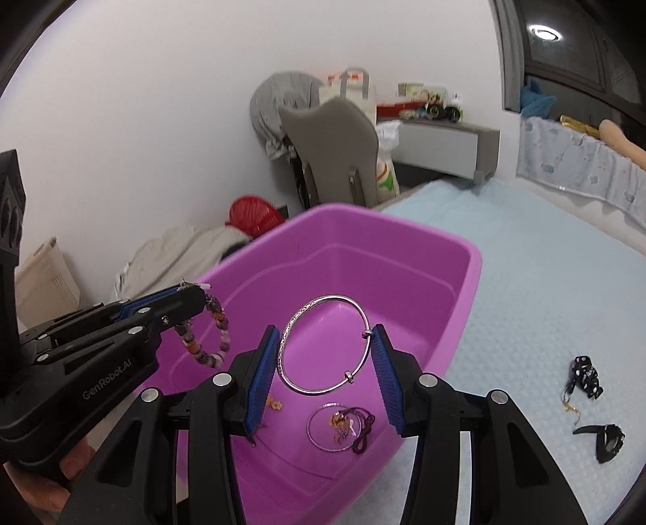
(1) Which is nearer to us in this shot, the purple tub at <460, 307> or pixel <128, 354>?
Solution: Pixel <128, 354>.
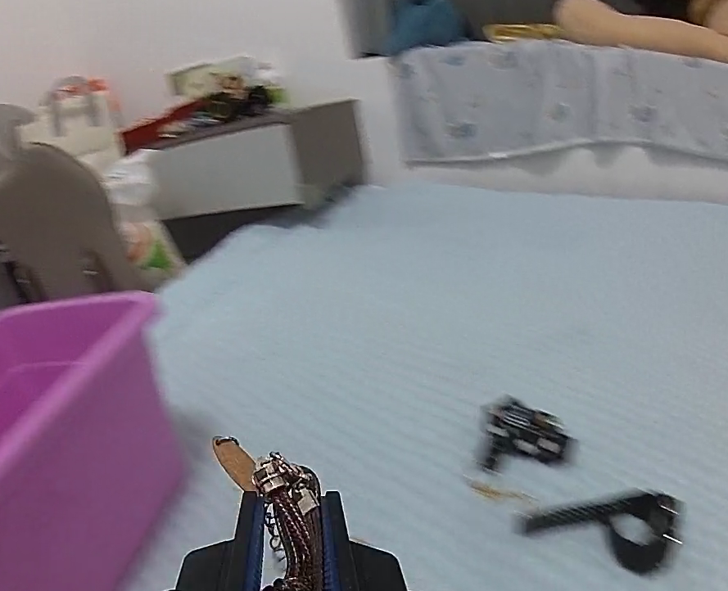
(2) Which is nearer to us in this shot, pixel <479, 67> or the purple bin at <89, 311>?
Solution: The purple bin at <89, 311>.
